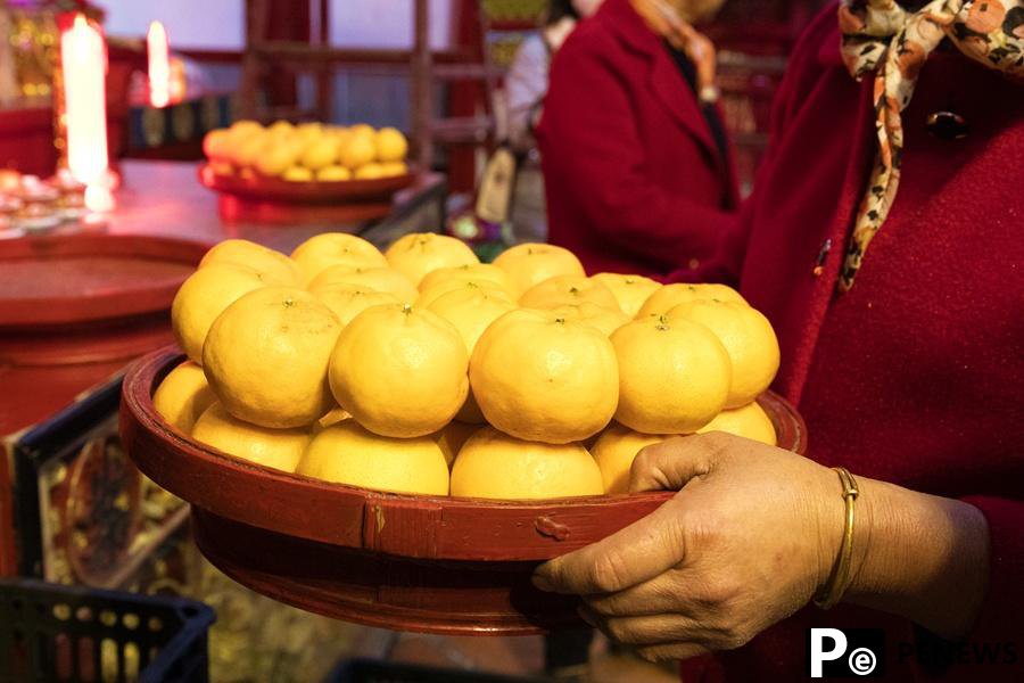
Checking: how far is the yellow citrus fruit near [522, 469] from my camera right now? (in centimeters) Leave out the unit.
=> 72
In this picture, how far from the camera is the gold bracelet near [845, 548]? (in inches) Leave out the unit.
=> 29
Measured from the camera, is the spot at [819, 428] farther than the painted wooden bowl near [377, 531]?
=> Yes.
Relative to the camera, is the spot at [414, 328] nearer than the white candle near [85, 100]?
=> Yes.
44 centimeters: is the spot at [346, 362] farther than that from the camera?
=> Yes.
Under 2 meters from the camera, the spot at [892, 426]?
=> Yes.
